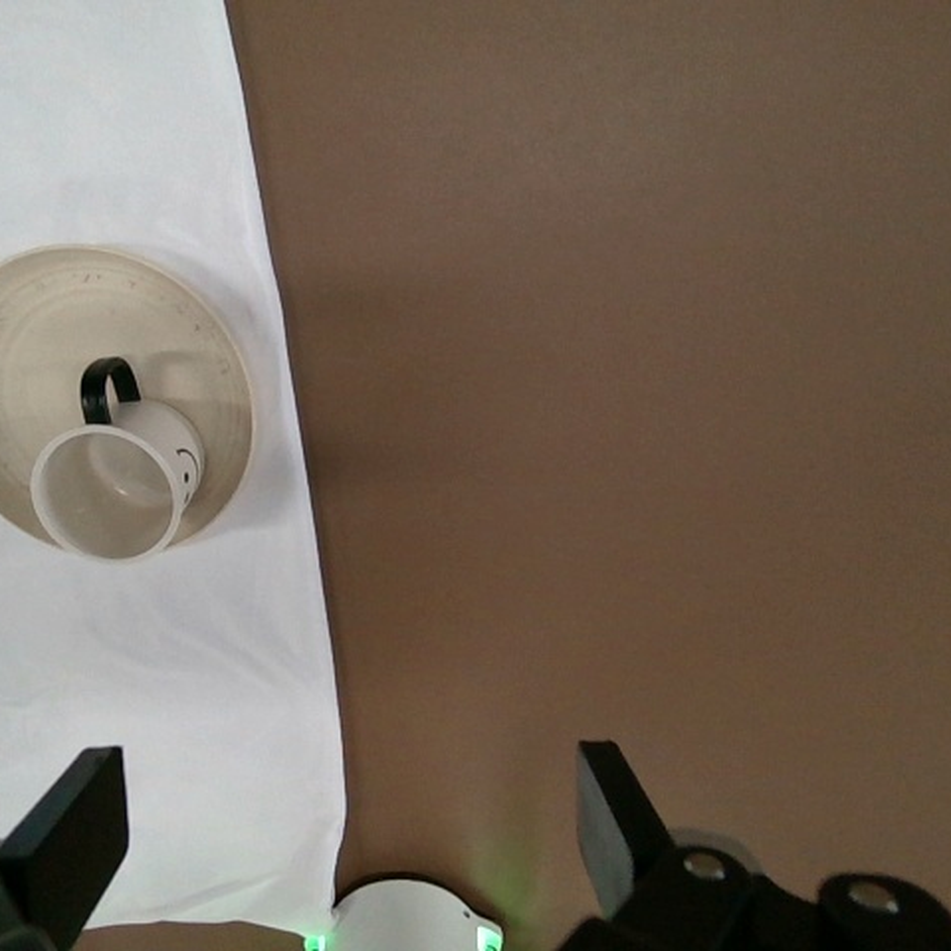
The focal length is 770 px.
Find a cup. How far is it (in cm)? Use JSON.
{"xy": [113, 484], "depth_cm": 56.9}
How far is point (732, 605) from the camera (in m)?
0.598
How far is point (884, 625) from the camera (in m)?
0.599
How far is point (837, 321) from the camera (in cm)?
52.4
